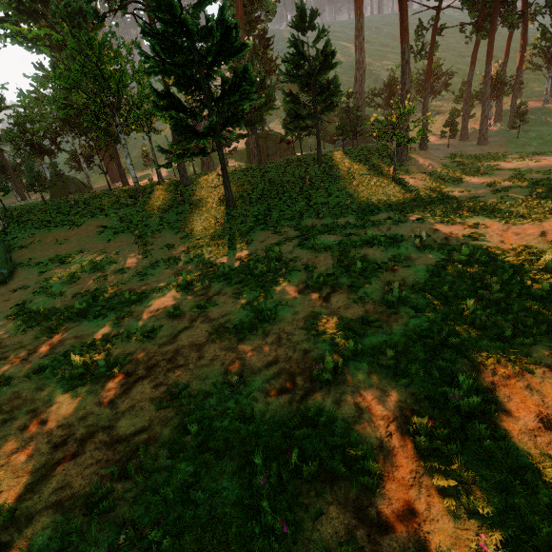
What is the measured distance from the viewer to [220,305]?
1043 cm

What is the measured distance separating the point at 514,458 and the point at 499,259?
7.74 metres

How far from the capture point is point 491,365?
609 cm

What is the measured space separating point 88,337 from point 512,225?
1668cm

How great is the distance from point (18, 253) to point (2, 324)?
8.30 m

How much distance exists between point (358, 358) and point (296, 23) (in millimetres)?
26137

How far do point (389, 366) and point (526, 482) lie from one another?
2.76m

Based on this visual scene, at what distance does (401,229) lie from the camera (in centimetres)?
1458

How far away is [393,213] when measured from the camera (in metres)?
17.5

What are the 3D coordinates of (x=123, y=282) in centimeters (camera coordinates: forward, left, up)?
(1394, 698, -28)

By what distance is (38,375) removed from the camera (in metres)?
8.09

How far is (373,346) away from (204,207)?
1744cm

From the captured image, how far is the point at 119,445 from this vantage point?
5.88 meters

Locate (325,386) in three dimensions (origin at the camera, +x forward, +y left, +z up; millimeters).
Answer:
(6381, -1050, -2324)

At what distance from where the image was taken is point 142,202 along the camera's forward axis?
22.3m

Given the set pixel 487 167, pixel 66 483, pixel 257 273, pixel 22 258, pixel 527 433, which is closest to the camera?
pixel 527 433

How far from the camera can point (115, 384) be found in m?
7.55

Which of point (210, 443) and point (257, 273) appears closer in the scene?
point (210, 443)

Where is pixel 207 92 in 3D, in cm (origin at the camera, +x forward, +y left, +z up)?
(1839, 415, 1104)

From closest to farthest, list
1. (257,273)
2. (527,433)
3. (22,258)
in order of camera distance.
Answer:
(527,433) → (257,273) → (22,258)

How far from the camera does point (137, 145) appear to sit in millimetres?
64672

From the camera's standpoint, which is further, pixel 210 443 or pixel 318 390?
pixel 318 390

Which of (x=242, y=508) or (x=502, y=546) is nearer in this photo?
(x=502, y=546)
